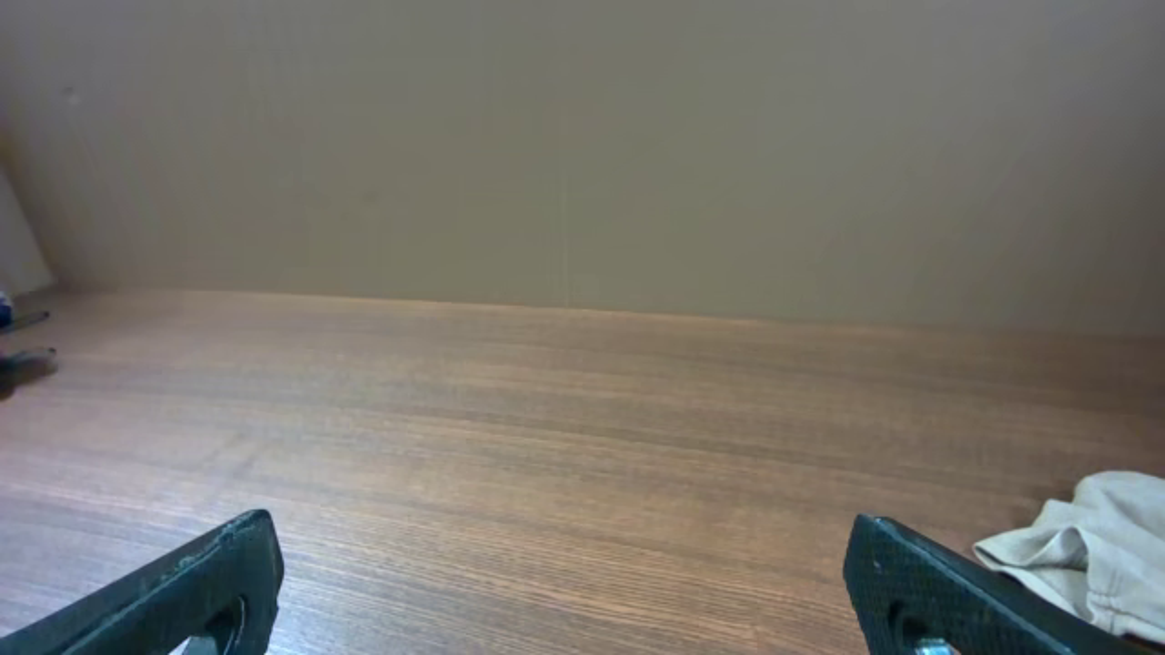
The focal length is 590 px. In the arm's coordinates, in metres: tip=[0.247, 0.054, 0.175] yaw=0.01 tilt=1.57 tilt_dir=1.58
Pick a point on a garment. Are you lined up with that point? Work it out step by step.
Garment: pixel (1085, 557)
Spot straight below the gripper: below the picture
Error right in the picture ≈ 0.239 m
Error up in the picture ≈ 0.142 m
Picture right, in the arm's axes = (cos(yaw), sin(yaw)) = (cos(0.01), sin(0.01)) = (1.000, 0.010)
Picture up, in the arm's axes = (-sin(yaw), cos(yaw)) = (-0.010, 1.000)
Move = error right × picture right + error up × picture up = 0.239 × (1.000, 0.010) + 0.142 × (-0.010, 1.000) = (0.238, 0.144) m
Goal = tip + move = (0.247, 0.054) + (0.238, 0.144) = (0.485, 0.198) m
Length of the move = √(0.238² + 0.144²) = 0.278 m
Lined up (within 0.02 m)? 0.278 ≥ 0.02, so no
